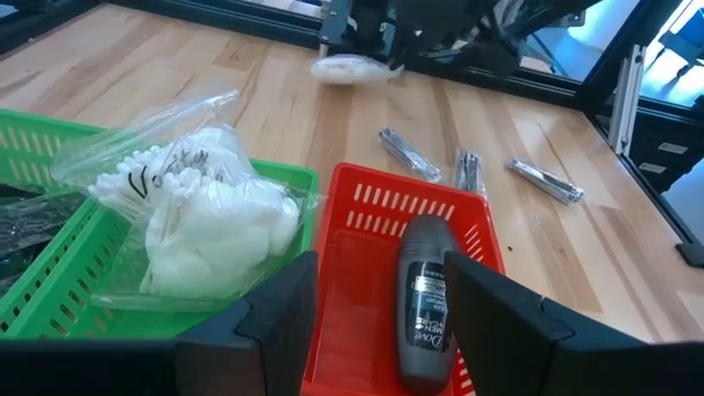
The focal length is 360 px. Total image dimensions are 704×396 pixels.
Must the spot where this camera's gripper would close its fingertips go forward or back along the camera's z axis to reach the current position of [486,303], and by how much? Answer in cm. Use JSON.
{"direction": "back", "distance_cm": 3.1}

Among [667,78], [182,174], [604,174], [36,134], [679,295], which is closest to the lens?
[182,174]

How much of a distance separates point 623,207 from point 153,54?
1.864 feet

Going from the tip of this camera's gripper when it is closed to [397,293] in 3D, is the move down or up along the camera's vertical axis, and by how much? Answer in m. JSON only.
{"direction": "down", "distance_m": 0.039}

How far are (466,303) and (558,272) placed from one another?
10.39 inches

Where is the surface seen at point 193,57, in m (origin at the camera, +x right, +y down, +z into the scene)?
(-0.197, -0.176, 0.432)

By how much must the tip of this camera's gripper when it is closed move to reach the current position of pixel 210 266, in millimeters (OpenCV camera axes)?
(-87, 16, 79)

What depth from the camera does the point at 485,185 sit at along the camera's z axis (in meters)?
0.370

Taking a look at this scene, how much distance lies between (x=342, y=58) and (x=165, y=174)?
32.2 centimetres

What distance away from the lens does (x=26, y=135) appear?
0.232m

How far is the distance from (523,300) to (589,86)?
593 millimetres

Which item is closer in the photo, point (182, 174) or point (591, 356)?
point (591, 356)

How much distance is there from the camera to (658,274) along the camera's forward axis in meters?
0.326

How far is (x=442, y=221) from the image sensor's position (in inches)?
10.15

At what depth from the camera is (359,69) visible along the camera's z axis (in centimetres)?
43.9

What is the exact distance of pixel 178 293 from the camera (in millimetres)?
191

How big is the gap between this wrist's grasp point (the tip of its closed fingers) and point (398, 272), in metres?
0.128

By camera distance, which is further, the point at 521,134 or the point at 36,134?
the point at 521,134

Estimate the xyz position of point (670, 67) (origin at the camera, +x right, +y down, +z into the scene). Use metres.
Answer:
(3.147, -1.334, 3.510)

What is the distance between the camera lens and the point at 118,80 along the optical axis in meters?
0.368

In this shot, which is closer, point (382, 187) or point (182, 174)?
point (182, 174)

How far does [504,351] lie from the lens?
0.234ft

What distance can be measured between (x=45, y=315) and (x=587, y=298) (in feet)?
1.163

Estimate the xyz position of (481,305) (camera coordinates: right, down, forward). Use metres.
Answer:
(0.029, 0.024, 0.081)

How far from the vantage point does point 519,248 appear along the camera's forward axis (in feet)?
1.033

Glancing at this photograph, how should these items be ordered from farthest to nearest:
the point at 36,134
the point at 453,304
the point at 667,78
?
the point at 667,78 > the point at 36,134 > the point at 453,304

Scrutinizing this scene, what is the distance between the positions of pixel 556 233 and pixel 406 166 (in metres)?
0.157
